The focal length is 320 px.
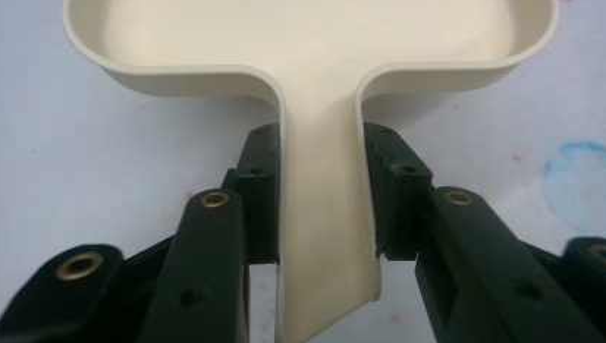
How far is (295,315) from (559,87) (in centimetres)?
19.3

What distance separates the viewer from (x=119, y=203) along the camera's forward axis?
18.5cm

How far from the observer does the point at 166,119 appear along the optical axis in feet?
0.656

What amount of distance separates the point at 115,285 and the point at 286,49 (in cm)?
9.7

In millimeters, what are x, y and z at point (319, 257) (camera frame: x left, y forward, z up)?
(-5, 95, -26)

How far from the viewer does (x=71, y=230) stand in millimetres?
182

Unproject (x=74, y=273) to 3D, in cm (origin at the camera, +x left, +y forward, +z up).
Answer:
(3.7, 5.2, -1.7)

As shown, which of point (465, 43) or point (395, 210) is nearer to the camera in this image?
point (395, 210)

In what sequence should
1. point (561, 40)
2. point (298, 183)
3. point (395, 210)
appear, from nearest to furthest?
point (395, 210)
point (298, 183)
point (561, 40)

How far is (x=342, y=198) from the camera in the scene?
0.101 meters

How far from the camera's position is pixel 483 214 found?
0.221 feet

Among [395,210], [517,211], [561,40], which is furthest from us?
[561,40]

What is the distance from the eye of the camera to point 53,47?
23.1 centimetres

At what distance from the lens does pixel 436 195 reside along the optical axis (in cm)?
7.3

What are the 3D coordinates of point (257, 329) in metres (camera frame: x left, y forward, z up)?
(0.022, 0.153, -0.076)

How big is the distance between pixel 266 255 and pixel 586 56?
0.220 meters

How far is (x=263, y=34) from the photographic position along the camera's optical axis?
0.122m

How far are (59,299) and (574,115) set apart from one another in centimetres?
22.9

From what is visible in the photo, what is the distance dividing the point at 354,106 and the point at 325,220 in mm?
37

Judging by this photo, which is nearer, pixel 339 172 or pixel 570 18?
pixel 339 172

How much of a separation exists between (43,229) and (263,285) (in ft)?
0.446

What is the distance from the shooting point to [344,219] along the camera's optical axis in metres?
0.099

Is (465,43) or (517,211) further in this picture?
(517,211)
